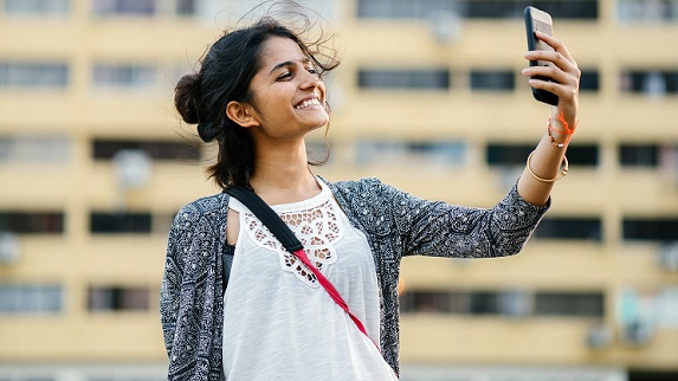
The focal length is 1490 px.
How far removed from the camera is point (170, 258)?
3948mm

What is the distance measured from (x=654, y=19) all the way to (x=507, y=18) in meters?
4.25

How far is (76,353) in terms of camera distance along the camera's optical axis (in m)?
41.5

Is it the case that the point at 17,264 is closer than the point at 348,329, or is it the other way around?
the point at 348,329

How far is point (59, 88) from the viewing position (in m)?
42.8

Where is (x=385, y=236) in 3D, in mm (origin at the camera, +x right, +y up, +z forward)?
(121, -119, 3903)

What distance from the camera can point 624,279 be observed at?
42065 mm

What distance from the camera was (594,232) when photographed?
4238 cm

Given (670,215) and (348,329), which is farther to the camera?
(670,215)

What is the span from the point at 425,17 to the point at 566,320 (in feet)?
31.4

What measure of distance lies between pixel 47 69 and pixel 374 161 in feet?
31.9

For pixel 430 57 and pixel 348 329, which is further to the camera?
pixel 430 57

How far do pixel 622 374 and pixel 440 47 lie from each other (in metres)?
10.6

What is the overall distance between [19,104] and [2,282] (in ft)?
16.8

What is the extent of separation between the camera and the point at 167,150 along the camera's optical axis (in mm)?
42761

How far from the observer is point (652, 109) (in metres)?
42.8

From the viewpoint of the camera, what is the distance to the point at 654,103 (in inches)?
1684

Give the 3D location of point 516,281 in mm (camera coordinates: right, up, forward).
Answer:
(5030, -2565, 42236)

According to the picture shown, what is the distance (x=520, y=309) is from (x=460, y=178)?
13.4 feet

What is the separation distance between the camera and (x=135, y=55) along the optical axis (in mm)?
42703

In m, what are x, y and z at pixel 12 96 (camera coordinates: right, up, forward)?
(-9.35, 2.69, 42.62)
